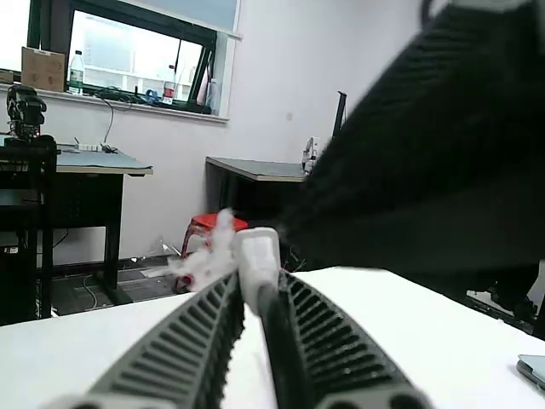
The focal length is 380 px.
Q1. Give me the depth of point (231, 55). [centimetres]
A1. Somewhere near 246.6 cm.

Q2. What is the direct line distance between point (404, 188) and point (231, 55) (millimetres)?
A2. Estimated: 2575 mm.

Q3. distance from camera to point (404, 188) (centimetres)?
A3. It's roughly 9.2 cm from the lens.

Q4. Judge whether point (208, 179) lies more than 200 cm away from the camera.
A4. yes

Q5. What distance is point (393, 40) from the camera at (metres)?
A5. Around 3.054 m.

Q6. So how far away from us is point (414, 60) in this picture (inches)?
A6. 3.7 in, roughly.

